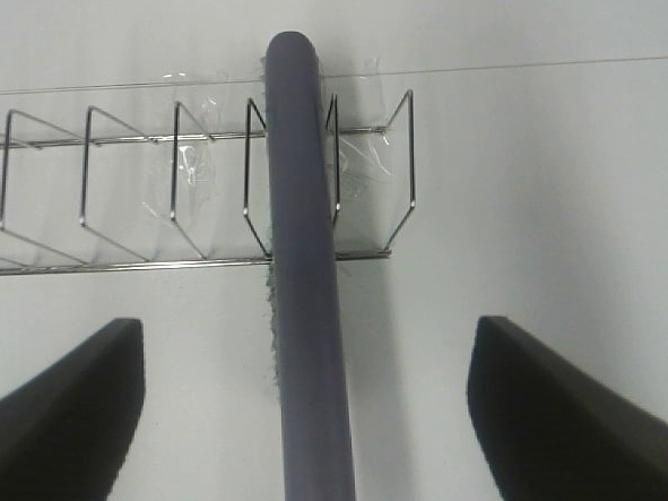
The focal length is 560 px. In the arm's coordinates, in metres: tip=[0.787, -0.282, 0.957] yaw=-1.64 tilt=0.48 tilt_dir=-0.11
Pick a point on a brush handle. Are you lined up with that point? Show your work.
Brush handle: at (302, 240)
Spot straight below the gripper: (292, 314)
Offset right in the picture ≈ 0.004 m
Offset up in the picture ≈ 0.032 m
Picture right, in the arm's axes = (cos(yaw), sin(yaw)) = (cos(-1.64), sin(-1.64)) = (-0.069, -0.998)
Picture up, in the arm's axes = (-sin(yaw), cos(yaw)) = (0.998, -0.069)
Move = offset right × picture right + offset up × picture up = 0.004 × (-0.069, -0.998) + 0.032 × (0.998, -0.069) = (0.032, -0.006) m
Target = tip + move = (0.787, -0.282) + (0.032, -0.006) = (0.819, -0.288) m
Distance to move = √(0.032² + (-0.006)²) = 0.033 m
Lined up (within 0.02 m)? 0.033 ≥ 0.02, so no
